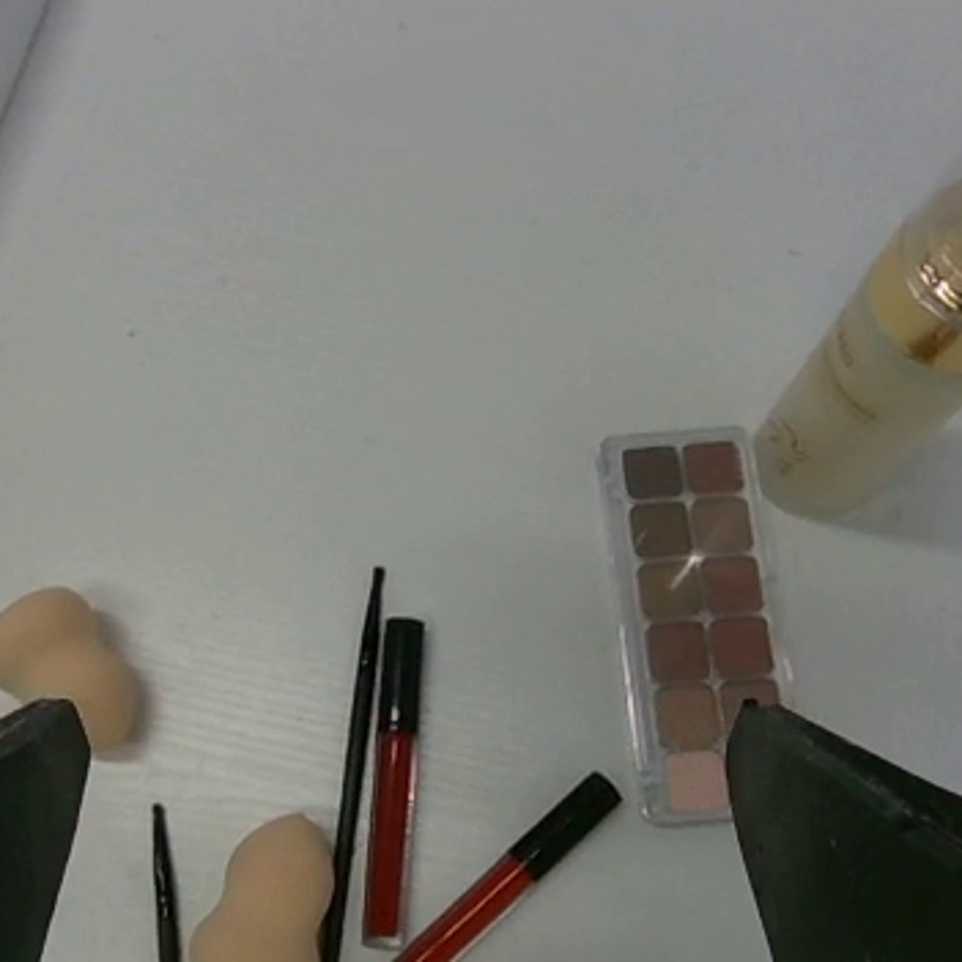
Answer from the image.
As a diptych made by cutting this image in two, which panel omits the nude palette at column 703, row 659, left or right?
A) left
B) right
A

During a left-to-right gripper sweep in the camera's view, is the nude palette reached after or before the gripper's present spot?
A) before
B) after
B

